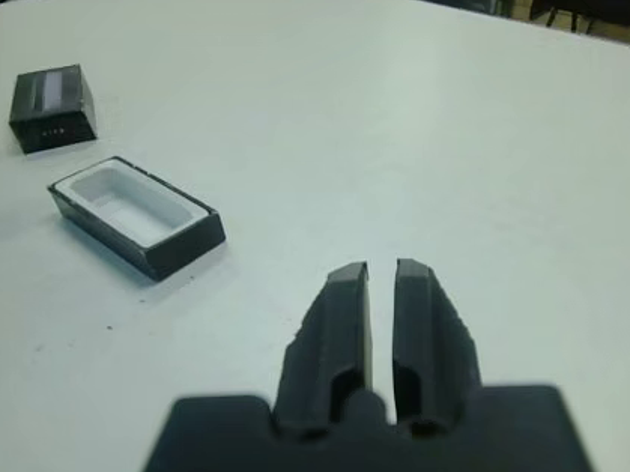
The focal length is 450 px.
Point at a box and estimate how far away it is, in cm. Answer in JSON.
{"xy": [151, 223], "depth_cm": 27.8}
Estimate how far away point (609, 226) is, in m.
0.293
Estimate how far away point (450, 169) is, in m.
0.340
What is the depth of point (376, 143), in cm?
36.7
